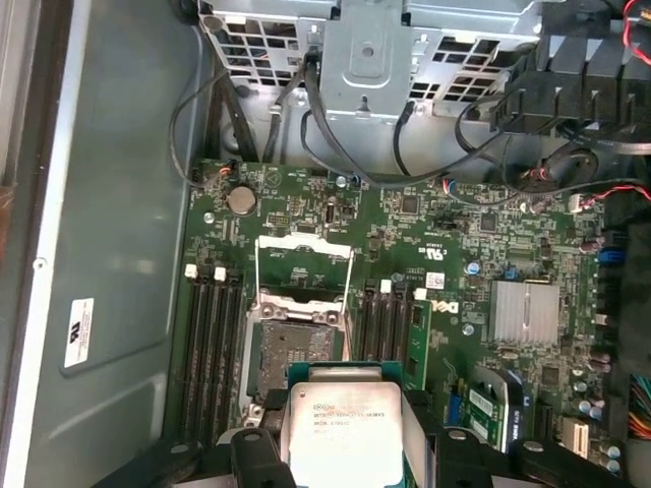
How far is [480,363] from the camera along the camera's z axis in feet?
0.942

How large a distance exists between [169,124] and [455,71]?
0.624 feet

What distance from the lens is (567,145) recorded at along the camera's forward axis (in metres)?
0.276

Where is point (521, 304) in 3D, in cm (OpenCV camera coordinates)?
(13.8, 3.9, 27.9)

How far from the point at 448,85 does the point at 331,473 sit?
25.5 cm

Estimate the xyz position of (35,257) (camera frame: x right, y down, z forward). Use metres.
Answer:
(-0.106, 0.003, 0.147)

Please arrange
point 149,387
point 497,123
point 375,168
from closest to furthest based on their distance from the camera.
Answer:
point 497,123, point 149,387, point 375,168

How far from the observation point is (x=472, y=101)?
0.996 feet

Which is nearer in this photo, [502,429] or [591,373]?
[502,429]

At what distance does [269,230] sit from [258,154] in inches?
2.57

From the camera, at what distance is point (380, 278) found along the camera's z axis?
0.957 ft

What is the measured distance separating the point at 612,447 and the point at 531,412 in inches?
2.38

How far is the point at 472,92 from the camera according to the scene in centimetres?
28.9

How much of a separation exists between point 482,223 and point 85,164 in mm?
251

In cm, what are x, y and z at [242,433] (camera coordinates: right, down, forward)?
(-2.2, 5.1, 11.0)

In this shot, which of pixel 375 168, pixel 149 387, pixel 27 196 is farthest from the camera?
pixel 375 168

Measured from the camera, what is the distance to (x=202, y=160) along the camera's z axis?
30.2 cm

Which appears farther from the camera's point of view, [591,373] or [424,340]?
[591,373]

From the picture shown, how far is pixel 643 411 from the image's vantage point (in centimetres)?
26.2

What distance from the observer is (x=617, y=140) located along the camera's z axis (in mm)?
216

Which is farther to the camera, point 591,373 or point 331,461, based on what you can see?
point 591,373

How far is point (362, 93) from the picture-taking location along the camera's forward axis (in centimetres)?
21.8

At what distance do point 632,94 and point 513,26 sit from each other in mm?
77
